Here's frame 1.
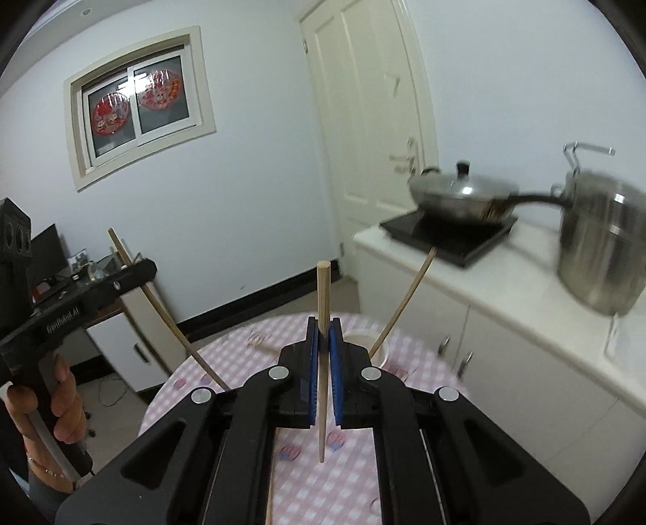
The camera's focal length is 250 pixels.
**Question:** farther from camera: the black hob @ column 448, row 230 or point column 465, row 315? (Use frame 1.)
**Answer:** black hob @ column 448, row 230

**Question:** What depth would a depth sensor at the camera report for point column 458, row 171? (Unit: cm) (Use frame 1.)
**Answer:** 56.4

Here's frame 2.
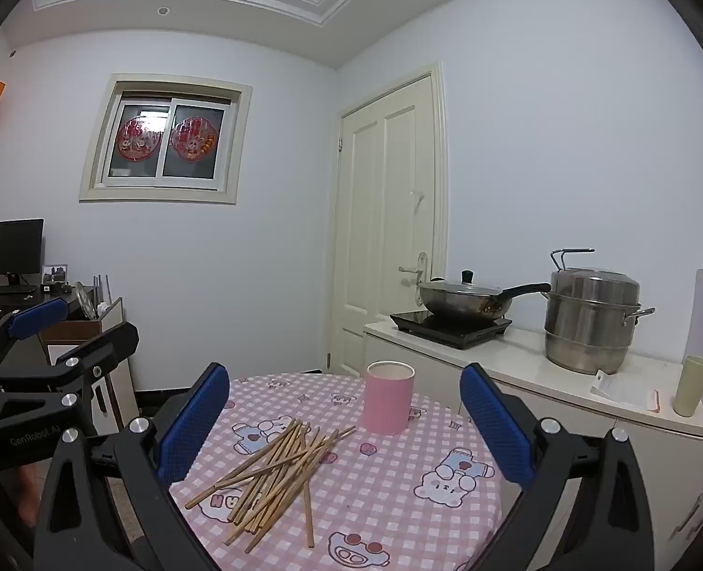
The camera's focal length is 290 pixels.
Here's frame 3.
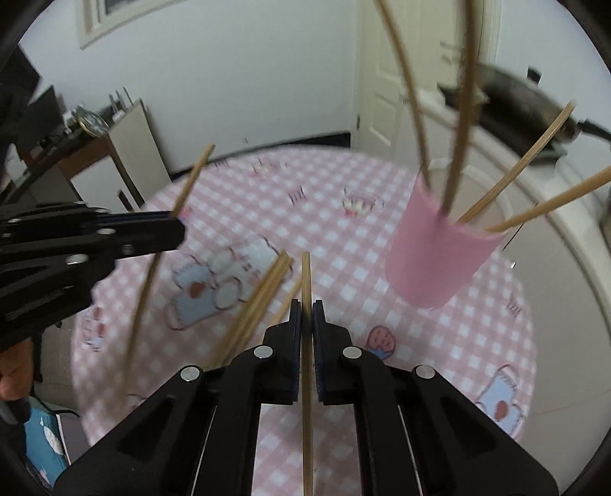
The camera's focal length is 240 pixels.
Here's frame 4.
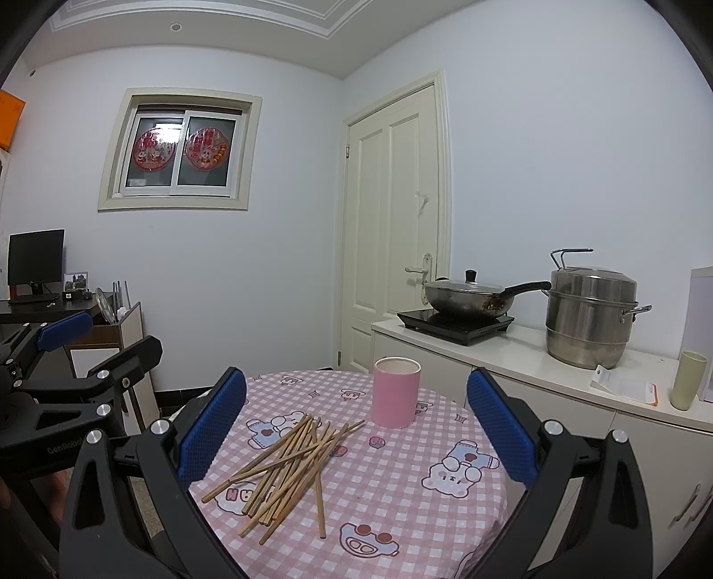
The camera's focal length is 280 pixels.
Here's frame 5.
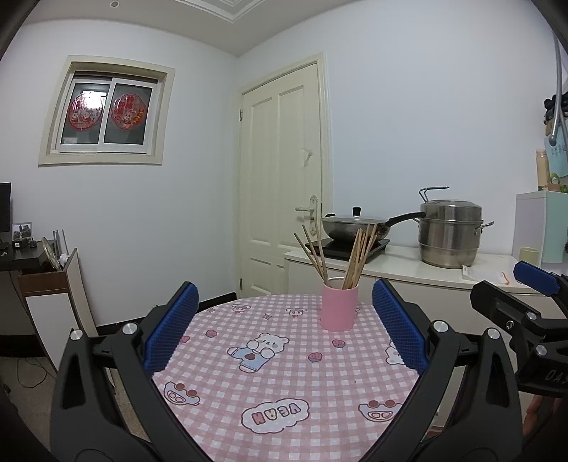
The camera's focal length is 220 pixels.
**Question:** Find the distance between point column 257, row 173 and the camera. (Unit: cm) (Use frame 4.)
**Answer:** 163.2

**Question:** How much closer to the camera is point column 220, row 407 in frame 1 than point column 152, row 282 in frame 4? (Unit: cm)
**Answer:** 126.8

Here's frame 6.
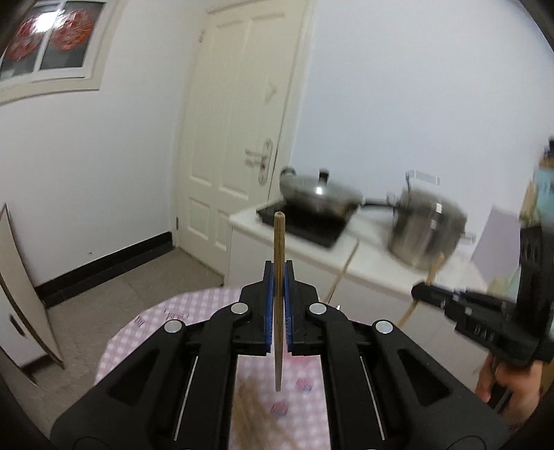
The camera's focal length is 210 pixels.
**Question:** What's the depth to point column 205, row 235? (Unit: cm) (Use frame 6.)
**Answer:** 153.6

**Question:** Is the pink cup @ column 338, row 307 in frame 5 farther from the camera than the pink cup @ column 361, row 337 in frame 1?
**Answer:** yes

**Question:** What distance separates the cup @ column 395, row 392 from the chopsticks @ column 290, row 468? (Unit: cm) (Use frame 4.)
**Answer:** 20.6

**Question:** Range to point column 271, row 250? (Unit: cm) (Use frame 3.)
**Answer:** 24.3

